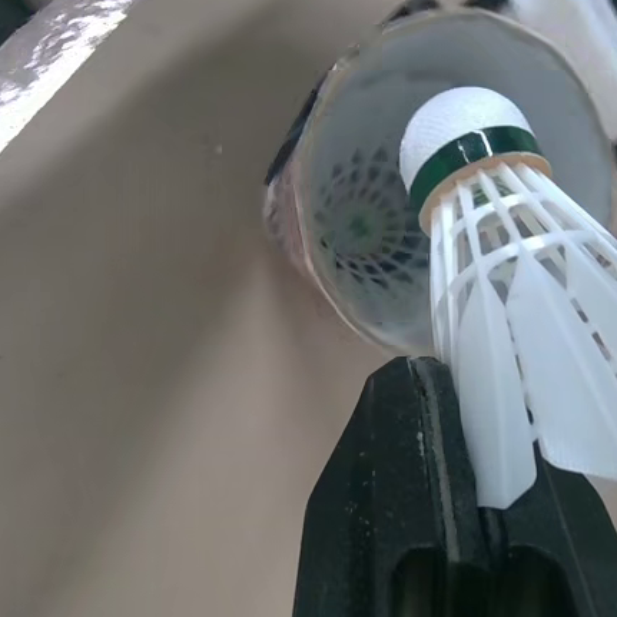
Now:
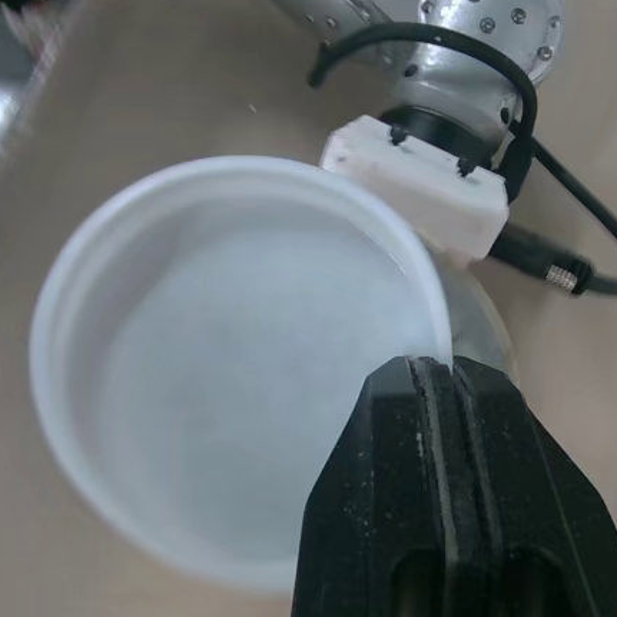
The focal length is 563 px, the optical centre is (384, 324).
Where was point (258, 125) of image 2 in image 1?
[216, 217]
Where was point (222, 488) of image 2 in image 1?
out of view
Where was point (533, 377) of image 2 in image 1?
hidden
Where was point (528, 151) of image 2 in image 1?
moved
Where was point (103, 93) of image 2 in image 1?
[45, 153]
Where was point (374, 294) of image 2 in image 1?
hidden
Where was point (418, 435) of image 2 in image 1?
on the gripper
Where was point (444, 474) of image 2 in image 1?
on the gripper
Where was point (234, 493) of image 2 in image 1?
out of view
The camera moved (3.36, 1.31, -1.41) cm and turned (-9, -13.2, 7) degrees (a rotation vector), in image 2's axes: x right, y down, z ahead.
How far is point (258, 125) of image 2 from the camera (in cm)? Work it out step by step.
Same point in image 1: (216, 217)
Lens distortion: small
Corrected for the turn = (216, 217) rotated by (9, 13.2, -7) degrees = (330, 142)
Disparity in x = 330 - 258 = 72 px
Pixels from centre = 330 - 384 = -54 px
Depth = (focal length · move right - pixels from centre · move ahead) / disparity = (563 · 3.36 - (-54) · (-1.41)) / 72 = (1891.68 - 76.14) / 72 = 1815.54 / 72 = 25.2 cm
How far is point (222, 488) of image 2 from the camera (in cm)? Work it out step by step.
Same point in image 1: out of view, so can't triangulate
Estimated depth ≈ 10.5 cm
